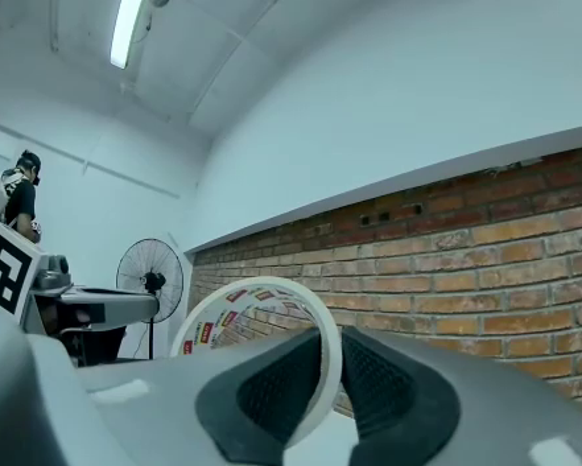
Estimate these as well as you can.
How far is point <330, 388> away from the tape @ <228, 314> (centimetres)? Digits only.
8.0
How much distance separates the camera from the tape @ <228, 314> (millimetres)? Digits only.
133
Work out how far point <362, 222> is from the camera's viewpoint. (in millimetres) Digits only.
728
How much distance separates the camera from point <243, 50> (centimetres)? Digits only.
160.6
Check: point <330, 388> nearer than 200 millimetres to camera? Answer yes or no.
Yes
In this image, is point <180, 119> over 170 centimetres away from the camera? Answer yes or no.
Yes
